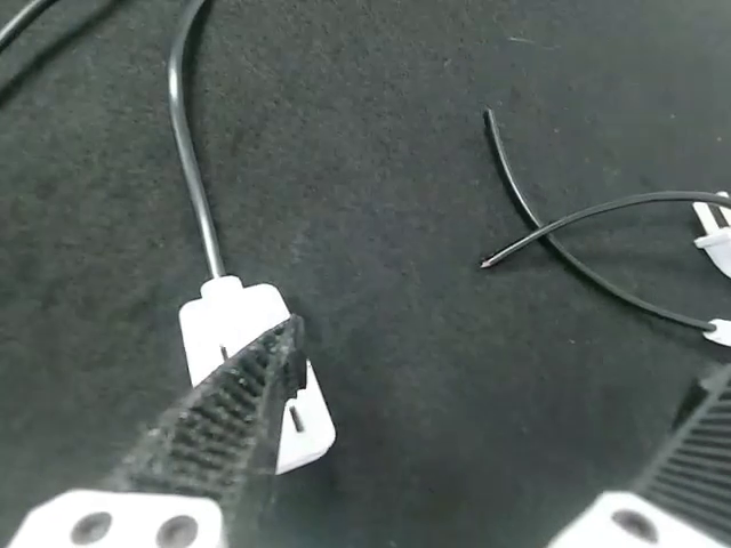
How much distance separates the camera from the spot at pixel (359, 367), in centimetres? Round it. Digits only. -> 16
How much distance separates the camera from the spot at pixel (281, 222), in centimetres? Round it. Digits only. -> 18
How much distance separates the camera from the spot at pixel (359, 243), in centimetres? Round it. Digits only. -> 18
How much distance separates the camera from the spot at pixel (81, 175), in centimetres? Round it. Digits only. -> 16
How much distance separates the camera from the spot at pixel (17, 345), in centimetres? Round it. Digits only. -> 14
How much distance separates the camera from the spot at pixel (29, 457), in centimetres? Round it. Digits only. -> 13
